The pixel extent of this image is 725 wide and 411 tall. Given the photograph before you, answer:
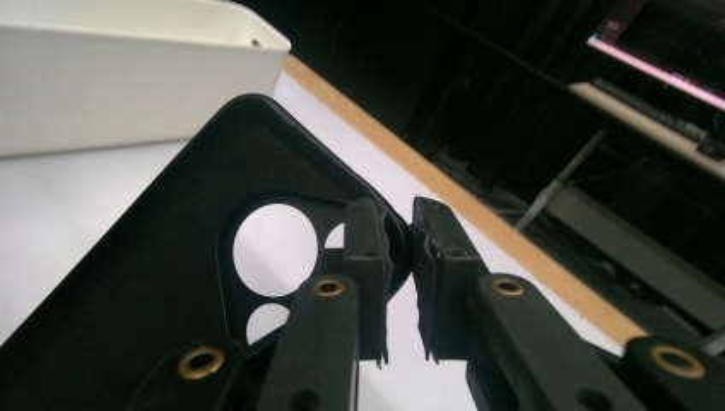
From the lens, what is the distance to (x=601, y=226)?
1538 millimetres

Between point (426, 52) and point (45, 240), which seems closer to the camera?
point (45, 240)

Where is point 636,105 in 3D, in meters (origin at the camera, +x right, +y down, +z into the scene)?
(0.904, -0.328, 1.211)

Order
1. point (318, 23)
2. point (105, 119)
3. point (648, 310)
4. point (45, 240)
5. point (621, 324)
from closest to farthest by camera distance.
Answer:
point (45, 240), point (105, 119), point (621, 324), point (318, 23), point (648, 310)

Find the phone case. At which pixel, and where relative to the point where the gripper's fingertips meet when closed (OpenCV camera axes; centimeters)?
(129,315), offset (-6.6, 2.0, -2.2)

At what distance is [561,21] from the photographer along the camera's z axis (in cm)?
172.9

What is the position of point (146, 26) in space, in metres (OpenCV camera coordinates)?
(-0.212, -0.176, 0.363)

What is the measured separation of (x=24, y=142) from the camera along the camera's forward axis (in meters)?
0.248

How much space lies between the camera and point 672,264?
139.9 centimetres

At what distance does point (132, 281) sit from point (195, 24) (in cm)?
36.8

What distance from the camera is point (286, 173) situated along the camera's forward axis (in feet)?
0.319

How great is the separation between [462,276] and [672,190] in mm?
1948

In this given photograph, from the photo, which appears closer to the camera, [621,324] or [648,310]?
[621,324]

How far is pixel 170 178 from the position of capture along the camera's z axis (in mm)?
97

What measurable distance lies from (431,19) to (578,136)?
1.080 m

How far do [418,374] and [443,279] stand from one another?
0.646 feet

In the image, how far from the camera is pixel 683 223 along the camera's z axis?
1.575 meters

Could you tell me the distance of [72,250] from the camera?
219 mm
